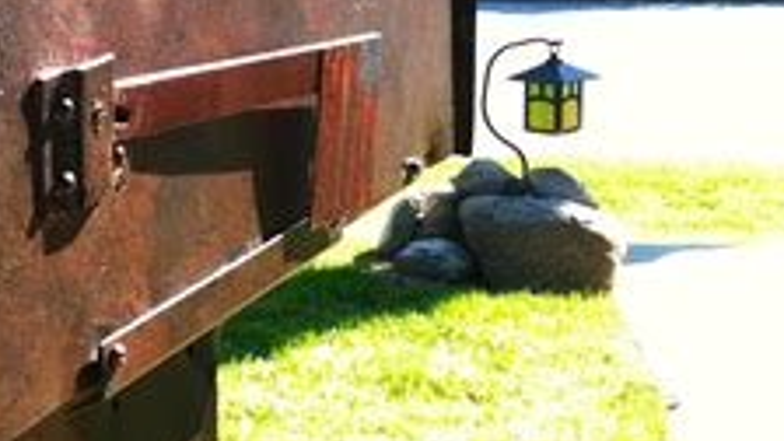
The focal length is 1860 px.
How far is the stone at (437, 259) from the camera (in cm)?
616.8
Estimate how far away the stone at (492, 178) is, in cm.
655.1
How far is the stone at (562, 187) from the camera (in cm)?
643.9
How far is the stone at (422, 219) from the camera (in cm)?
639.1
